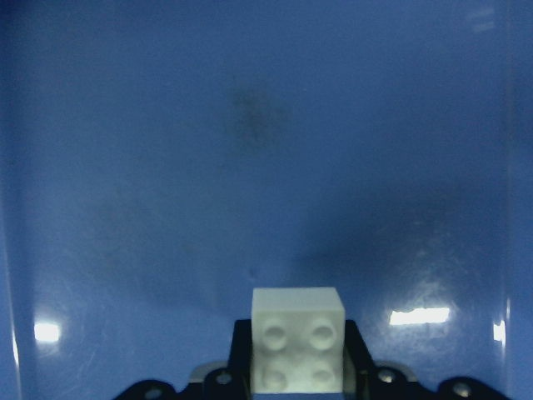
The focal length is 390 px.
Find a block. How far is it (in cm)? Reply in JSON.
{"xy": [296, 321], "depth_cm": 13.7}
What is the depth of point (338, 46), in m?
0.15
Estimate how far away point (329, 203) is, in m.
0.16
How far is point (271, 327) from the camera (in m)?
0.14
